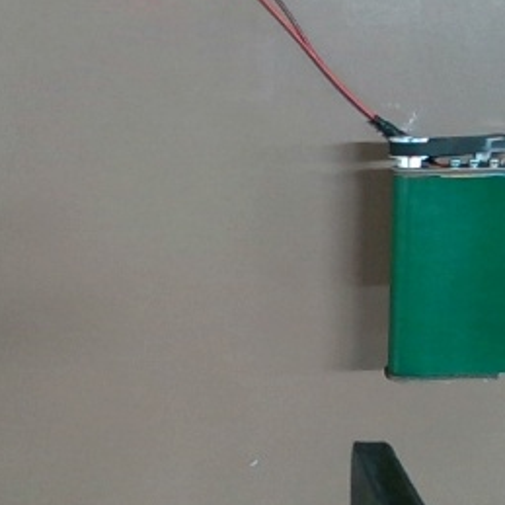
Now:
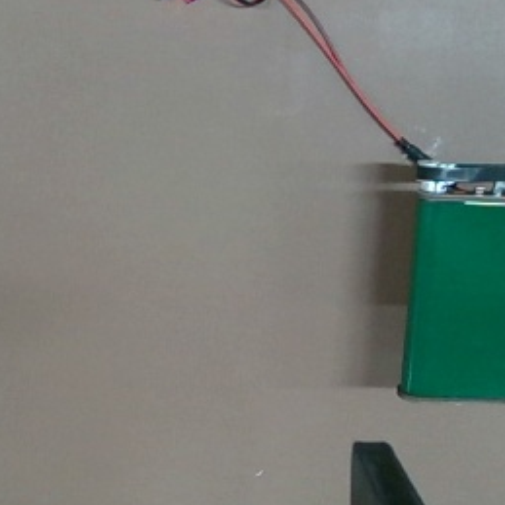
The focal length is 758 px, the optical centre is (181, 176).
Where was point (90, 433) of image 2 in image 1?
[81, 431]
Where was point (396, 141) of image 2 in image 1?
[370, 119]
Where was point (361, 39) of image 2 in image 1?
[328, 18]
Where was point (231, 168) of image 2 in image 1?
[204, 157]
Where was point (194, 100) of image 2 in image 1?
[162, 90]
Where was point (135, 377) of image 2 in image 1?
[122, 372]
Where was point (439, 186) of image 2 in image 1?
[413, 161]
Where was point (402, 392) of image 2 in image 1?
[390, 374]
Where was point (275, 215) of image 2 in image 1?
[253, 201]
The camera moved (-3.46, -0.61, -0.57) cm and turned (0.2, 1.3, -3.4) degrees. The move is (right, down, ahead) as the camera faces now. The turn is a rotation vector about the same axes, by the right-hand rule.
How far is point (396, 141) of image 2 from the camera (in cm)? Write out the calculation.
Same point in image 1: (370, 119)
Lens distortion: small
Without the rotation = (370, 119) rotated by (-0.2, -1.3, 3.4) degrees = (355, 133)
Shift in x = 355 - 396 = -41 px
Pixels from centre = 355 - 181 = 174 px
Depth = (focal length × move right - pixels from centre × move ahead) / shift = (758 × (-3.46) - 174 × (-0.57)) / (-41) = (-2622.68 - (-99.18)) / (-41) = -2523.5 / (-41) = 61.5 cm
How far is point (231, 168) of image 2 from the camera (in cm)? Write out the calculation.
Same point in image 1: (204, 157)
Lens distortion: small
Without the rotation = (204, 157) rotated by (-0.2, -1.3, 3.4) degrees = (188, 161)
Shift in x = 188 - 231 = -43 px
Pixels from centre = 188 - 181 = 7 px
Depth = (focal length × move right - pixels from centre × move ahead) / shift = (758 × (-3.46) - 7 × (-0.57)) / (-43) = (-2622.68 - (-3.99)) / (-43) = -2618.69 / (-43) = 60.9 cm
